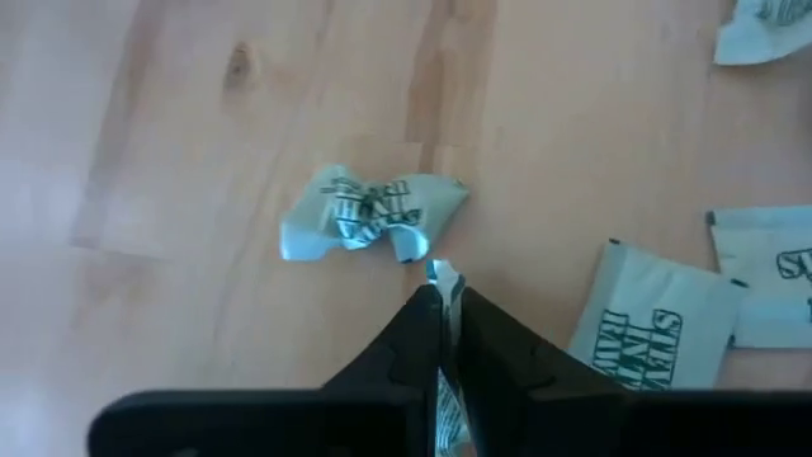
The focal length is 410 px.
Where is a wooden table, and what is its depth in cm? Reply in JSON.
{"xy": [166, 141], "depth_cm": 13.7}
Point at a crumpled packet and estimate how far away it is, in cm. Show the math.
Pixel: (369, 215)
Edges: (286, 212), (453, 214)
Span in the image = sqrt((453 - 286)^2 + (214 - 212)^2) = 167 px
Actual span: about 4.7 cm
Distance from the camera = focal length * actual span / span in the image = 410 * 4.7 / 167 = 11.5 cm
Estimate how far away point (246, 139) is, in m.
0.132
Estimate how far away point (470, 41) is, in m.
0.126
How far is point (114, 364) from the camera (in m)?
0.126
